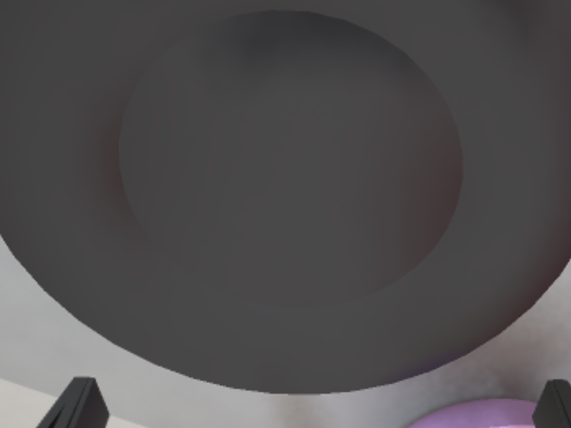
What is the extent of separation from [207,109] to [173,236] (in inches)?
2.37

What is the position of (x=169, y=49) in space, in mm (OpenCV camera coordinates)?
(-37, -53, 187)

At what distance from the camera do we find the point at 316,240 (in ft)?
0.745

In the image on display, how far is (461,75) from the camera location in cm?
17.9

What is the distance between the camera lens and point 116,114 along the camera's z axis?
0.201 meters

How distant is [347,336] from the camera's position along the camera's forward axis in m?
0.251

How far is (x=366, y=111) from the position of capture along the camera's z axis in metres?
0.193

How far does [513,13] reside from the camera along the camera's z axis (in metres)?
0.161

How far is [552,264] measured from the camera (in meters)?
0.211

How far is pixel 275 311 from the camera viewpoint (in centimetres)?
25.2

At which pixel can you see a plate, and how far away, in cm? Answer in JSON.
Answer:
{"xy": [283, 111], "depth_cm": 19.6}

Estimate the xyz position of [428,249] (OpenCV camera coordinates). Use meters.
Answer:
(0.060, 0.015, 0.226)
